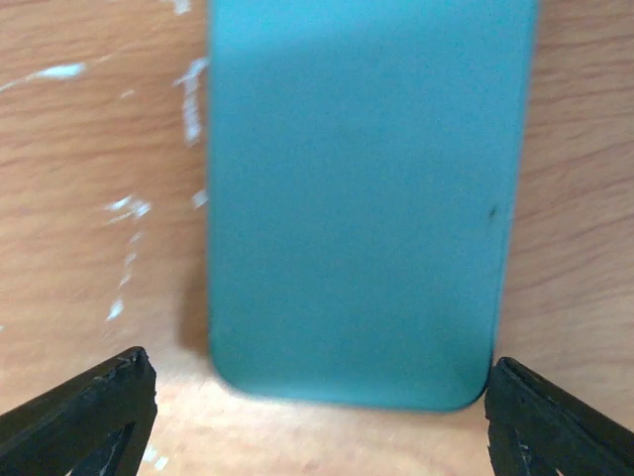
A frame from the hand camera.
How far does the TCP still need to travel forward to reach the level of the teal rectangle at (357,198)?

1.5 centimeters.

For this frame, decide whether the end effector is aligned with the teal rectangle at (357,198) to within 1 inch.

Nope.

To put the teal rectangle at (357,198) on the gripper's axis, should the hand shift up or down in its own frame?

Up.

